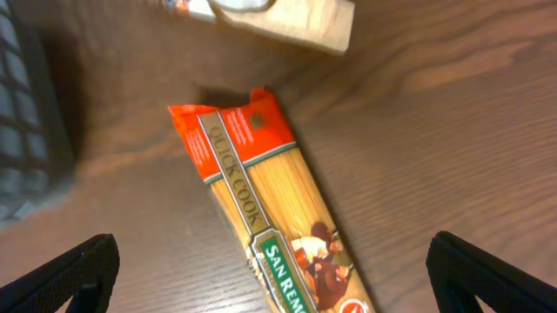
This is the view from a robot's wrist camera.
Q: Give me the range from the camera to pixel column 322, row 217. Measure in centimeters.
A: 21.8 centimetres
Q: Taking depth into account, what's the distance between pixel column 372, row 211 and pixel column 352, row 81? Measure in centimeters.
A: 11.7 centimetres
Q: Does pixel column 360, row 235 fall at a range of less than 15 centimetres from the camera? Return a boolean.
A: false
Q: Please tell me the depth of pixel column 215, row 184 as seen from the camera. Measure in centimeters.
A: 21.4 centimetres
Q: What distance separates pixel column 360, row 235 from pixel column 486, row 136? Measure in centimeters.
A: 13.8 centimetres
